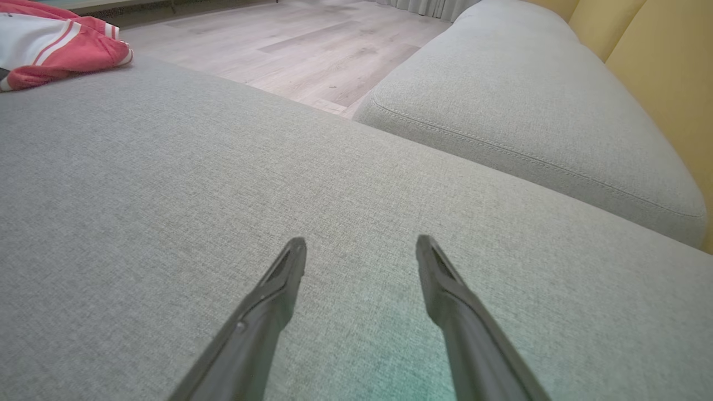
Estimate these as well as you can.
the spot at <436, 367> range from camera:
121 mm.
viewer distance to the yellow backrest @ <657, 67>:
665 mm.
distance between the spot at <88, 317> and the yellow backrest @ <657, 67>:
1152 mm.
camera depth of the spot at <88, 317>:
118 mm.
distance camera to the spot at <592, 384>:
125 mm.
